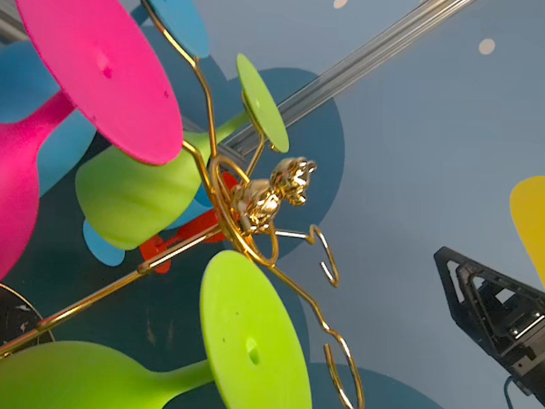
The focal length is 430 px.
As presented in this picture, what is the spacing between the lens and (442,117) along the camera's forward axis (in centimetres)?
84.8

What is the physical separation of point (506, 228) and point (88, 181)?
69.9cm

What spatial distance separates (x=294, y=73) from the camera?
89.2 cm

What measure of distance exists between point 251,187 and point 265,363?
119 mm

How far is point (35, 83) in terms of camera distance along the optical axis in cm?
24.2

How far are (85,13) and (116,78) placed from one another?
0.02m

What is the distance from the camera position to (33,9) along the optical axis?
0.13 meters

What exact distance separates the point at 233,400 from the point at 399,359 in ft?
2.46

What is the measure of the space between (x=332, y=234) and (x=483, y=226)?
0.865 ft

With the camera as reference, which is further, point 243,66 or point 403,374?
point 403,374

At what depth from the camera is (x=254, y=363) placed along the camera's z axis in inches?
5.64

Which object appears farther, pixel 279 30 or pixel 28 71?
pixel 279 30

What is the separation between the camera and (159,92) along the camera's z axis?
0.18 m

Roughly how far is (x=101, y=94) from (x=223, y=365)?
0.298ft

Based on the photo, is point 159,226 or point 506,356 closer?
point 159,226

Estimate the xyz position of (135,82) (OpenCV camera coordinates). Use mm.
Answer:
(-53, -41, 166)

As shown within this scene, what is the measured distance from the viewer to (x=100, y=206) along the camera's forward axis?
1.080ft

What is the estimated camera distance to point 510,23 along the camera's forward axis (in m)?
0.84

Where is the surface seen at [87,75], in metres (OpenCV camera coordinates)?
(-0.060, -0.037, 0.139)

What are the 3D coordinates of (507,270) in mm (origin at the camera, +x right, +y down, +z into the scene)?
(393, 113, 763)

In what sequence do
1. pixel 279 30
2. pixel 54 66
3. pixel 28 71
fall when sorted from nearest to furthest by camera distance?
1. pixel 54 66
2. pixel 28 71
3. pixel 279 30

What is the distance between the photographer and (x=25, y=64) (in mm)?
246

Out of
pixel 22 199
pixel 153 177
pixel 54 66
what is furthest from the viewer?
pixel 153 177
